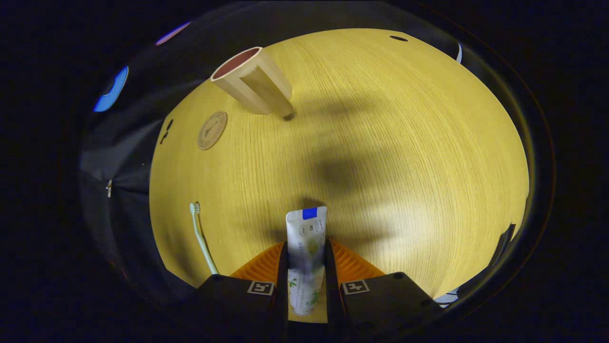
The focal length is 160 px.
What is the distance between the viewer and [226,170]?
201 millimetres

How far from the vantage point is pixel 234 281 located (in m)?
0.061

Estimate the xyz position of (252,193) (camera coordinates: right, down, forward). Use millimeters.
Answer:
(-64, 25, 177)

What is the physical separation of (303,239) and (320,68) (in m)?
0.270

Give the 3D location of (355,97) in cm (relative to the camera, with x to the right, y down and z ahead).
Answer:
(6.3, -11.0, 16.0)

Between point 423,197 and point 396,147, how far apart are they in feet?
0.210

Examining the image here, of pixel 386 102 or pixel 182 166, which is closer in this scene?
pixel 386 102

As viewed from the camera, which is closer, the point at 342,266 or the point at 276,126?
the point at 342,266

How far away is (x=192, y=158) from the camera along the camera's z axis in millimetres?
249

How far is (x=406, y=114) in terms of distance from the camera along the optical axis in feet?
0.443

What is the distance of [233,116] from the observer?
22.9 cm

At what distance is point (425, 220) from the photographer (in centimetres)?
10.8

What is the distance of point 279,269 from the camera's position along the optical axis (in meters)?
0.088

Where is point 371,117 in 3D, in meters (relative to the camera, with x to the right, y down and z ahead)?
(0.074, -0.073, 0.149)

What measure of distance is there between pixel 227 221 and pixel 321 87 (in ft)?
0.809

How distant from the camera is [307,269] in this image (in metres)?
0.107

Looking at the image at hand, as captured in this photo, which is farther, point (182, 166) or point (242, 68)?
point (182, 166)

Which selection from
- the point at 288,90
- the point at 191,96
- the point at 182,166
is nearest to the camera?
the point at 288,90

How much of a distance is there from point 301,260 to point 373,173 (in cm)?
11.1

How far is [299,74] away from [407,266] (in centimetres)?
33.3

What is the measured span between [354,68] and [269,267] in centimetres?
29.3

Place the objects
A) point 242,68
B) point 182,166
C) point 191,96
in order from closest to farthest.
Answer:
point 242,68, point 182,166, point 191,96

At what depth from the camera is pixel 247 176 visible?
185 millimetres
